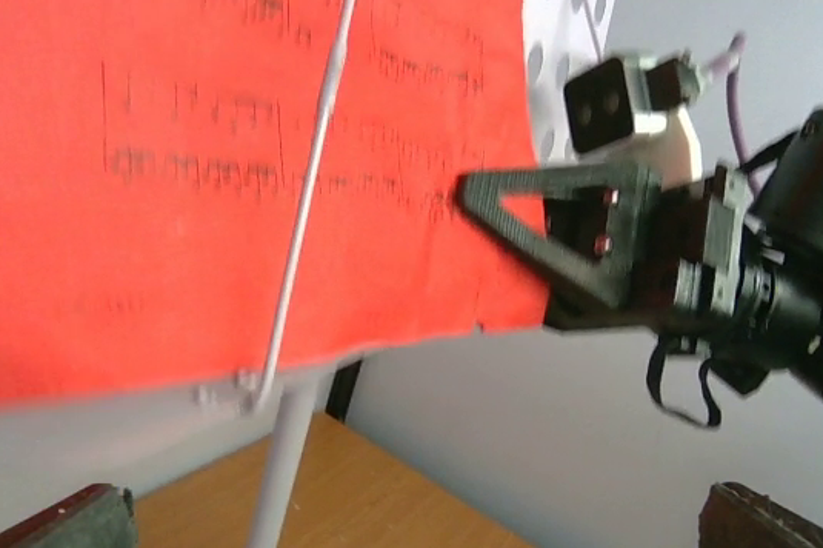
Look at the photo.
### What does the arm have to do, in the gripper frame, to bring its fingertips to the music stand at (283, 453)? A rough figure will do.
3 inches to the left, then 6 inches down, then 8 inches forward

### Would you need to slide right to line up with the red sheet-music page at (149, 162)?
No

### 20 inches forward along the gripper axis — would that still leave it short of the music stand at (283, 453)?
No

